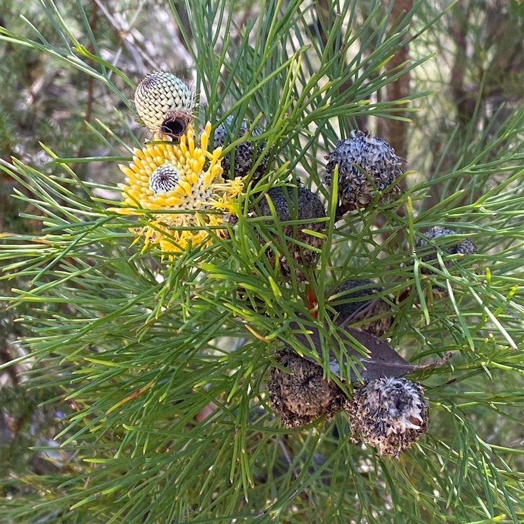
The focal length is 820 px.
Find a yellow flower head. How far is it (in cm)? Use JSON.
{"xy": [178, 191], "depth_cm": 20.5}
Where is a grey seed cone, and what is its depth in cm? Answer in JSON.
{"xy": [299, 212], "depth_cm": 22.9}
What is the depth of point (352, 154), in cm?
22.5
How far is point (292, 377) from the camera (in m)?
0.234
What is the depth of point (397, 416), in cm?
21.5
